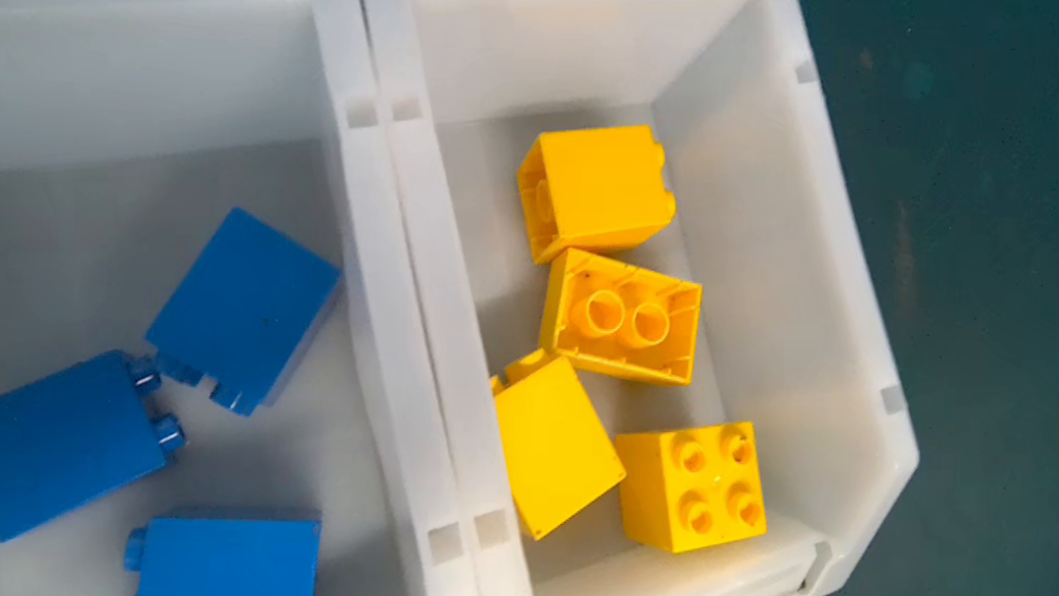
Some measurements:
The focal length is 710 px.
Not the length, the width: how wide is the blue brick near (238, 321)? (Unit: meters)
Something like 0.033 meters.
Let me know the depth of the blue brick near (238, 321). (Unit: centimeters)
Looks like 17.8 centimeters.
